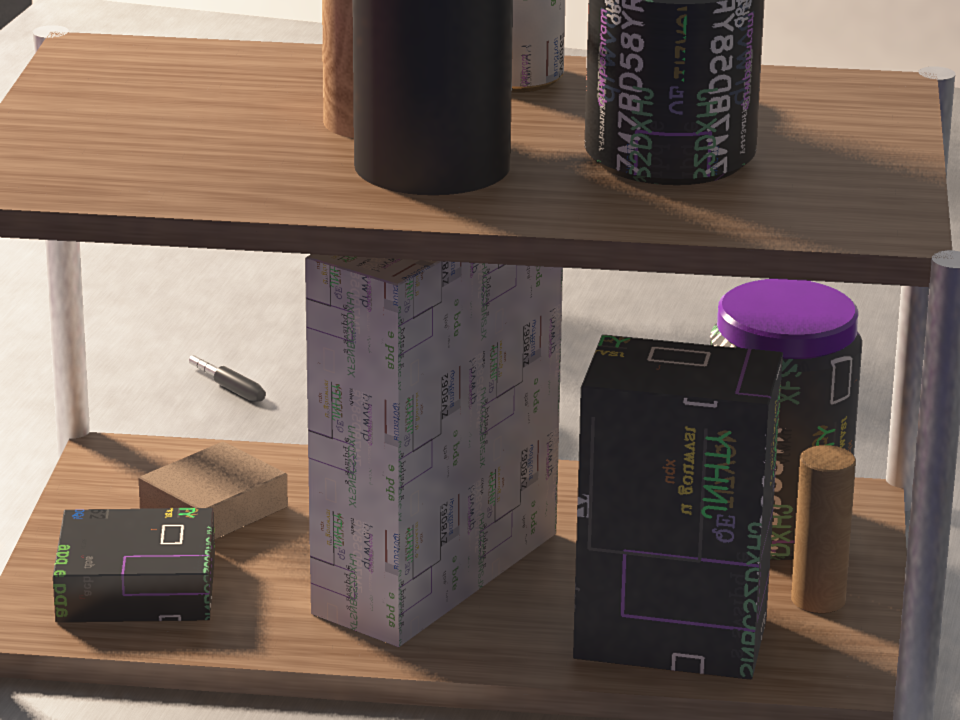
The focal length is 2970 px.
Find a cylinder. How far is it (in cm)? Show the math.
Position in the image: (823, 528)
Opposite edges: (818, 612), (829, 446)
Apparent size = sqrt((829 - 818)^2 + (612 - 446)^2) = 166 px
Actual size ≈ 9.3 cm
Distance = focal length * actual size / apparent size = 2970 * 9.3 / 166 = 166.4 cm
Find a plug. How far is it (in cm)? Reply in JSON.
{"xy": [231, 380], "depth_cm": 187.6}
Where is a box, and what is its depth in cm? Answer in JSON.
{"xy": [218, 487], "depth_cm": 168.9}
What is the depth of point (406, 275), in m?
1.495
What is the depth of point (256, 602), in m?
1.620
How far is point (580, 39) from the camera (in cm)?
245.4
